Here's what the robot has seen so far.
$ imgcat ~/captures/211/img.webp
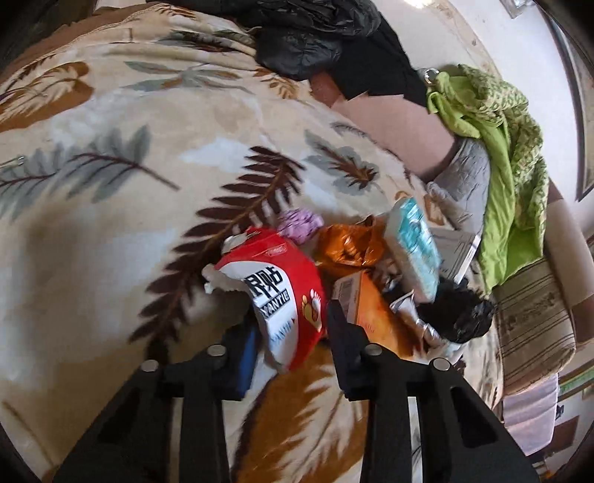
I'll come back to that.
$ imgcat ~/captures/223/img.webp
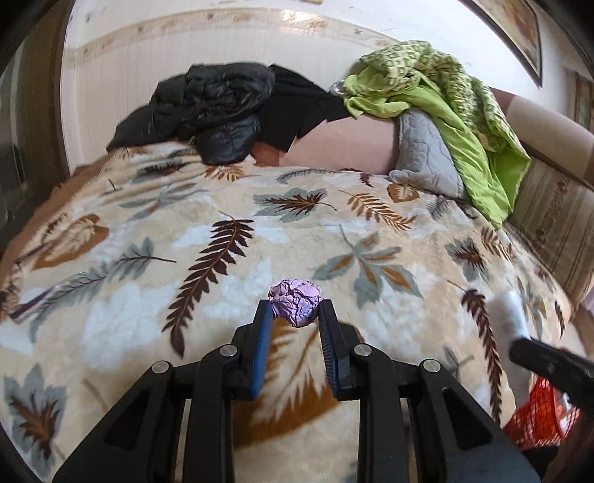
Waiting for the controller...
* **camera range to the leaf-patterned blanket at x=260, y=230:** 33.5 cm
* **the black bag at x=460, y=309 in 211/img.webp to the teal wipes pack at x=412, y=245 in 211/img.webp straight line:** 7.3 cm
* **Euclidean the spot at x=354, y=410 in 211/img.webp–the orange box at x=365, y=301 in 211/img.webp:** 8.7 cm
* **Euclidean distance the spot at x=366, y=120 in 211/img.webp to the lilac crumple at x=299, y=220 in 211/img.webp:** 46.3 cm
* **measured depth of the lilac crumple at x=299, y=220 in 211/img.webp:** 17.0 cm
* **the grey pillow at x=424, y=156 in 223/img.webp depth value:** 57.0 cm
